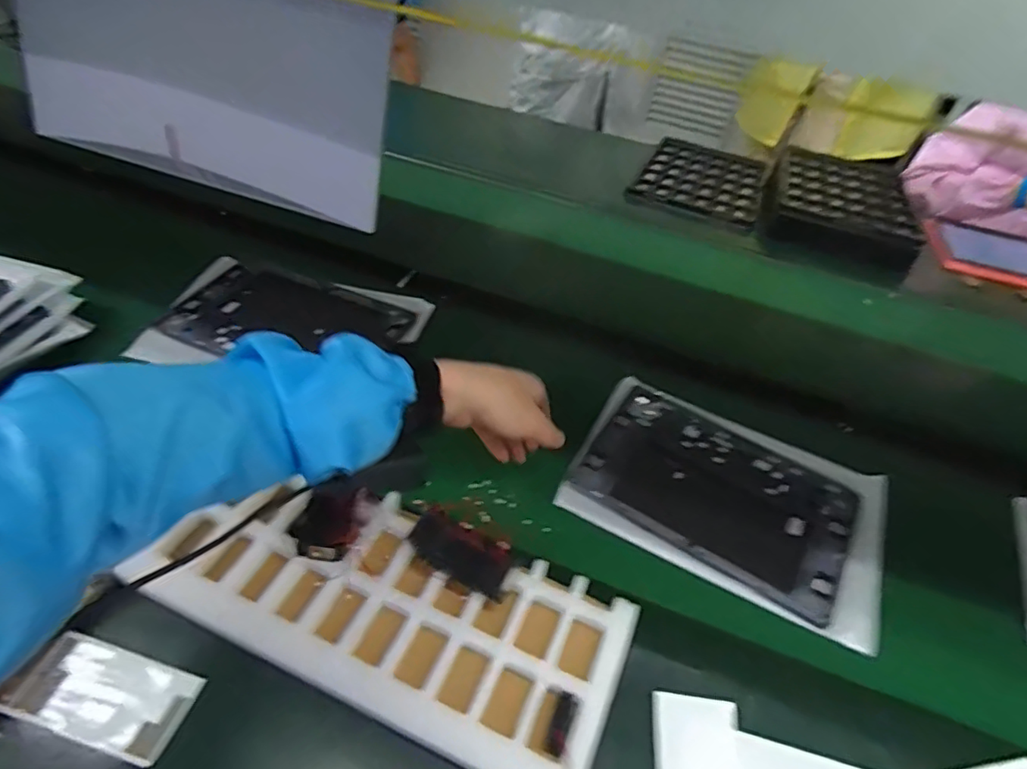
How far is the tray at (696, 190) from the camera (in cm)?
114.6
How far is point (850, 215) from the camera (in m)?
1.03
